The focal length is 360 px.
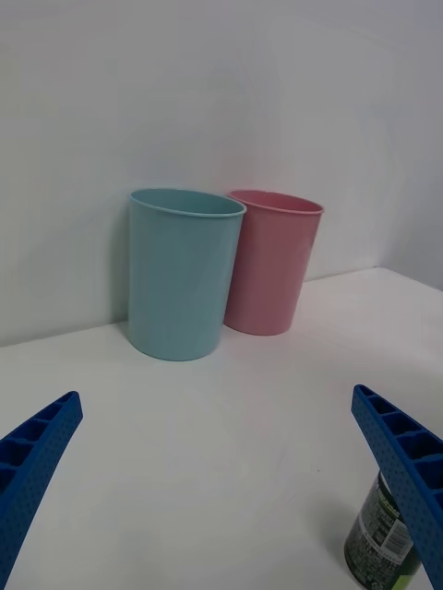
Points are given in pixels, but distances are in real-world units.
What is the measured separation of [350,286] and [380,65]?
48.1cm

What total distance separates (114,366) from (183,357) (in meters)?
0.098

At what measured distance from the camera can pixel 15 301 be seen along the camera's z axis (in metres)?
0.511

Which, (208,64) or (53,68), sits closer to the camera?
(53,68)

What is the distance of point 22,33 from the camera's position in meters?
0.398

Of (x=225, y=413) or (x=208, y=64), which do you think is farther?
(x=208, y=64)

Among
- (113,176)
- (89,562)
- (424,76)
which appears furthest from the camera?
(424,76)

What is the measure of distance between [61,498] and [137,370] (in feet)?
0.654

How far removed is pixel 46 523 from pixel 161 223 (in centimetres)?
32.7

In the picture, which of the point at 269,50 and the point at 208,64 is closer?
the point at 208,64

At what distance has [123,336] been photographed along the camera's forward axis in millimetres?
579

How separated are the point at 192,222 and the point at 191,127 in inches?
8.09

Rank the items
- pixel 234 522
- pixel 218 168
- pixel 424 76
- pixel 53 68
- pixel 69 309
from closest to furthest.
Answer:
1. pixel 234 522
2. pixel 53 68
3. pixel 69 309
4. pixel 218 168
5. pixel 424 76

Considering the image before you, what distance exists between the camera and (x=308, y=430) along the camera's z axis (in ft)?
1.466

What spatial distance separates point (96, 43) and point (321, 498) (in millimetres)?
579

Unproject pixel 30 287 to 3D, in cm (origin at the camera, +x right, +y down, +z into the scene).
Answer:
(-27.0, -1.4, 51.5)

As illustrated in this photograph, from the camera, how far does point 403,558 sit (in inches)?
10.45

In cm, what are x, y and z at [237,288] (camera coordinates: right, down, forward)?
(2.9, -1.5, 61.2)

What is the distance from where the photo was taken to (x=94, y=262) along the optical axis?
1.824ft

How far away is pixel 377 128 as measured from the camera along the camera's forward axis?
2.680 ft

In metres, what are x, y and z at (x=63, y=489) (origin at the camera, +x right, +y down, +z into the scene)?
(-0.148, 0.182, 0.338)

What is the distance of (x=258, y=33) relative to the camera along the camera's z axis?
557 mm

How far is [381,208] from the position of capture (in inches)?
38.12
